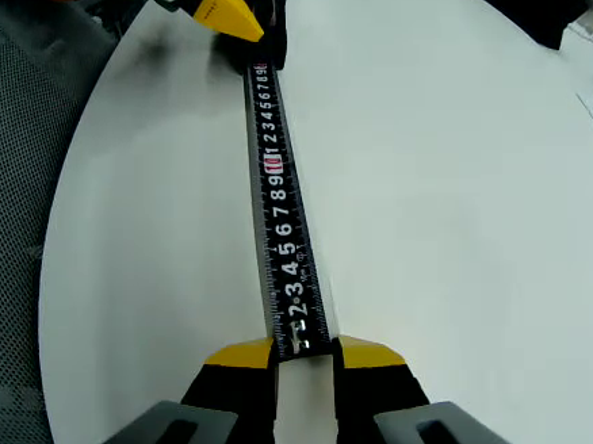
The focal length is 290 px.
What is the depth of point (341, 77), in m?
0.206
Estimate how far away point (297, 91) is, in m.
0.199
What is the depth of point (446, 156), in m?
0.171
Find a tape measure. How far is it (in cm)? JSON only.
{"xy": [287, 267], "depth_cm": 13.1}
